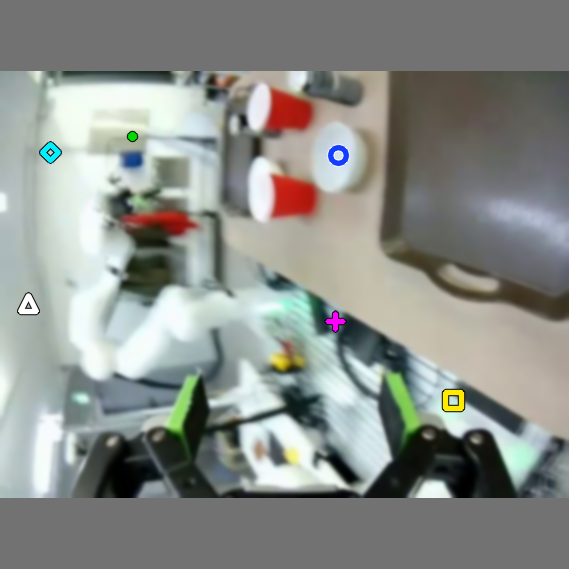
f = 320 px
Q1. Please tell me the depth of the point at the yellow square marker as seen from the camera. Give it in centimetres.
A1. around 51.5 cm

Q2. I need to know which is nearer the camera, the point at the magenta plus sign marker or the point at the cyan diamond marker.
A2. the point at the magenta plus sign marker

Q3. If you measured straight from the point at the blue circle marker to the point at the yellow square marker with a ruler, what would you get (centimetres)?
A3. around 48.1 cm

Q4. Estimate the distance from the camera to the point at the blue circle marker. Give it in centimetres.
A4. around 50.3 cm

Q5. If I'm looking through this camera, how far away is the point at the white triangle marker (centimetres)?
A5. around 271.4 cm

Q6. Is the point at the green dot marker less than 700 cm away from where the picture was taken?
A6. yes

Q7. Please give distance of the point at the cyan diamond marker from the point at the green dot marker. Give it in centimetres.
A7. around 106.6 cm

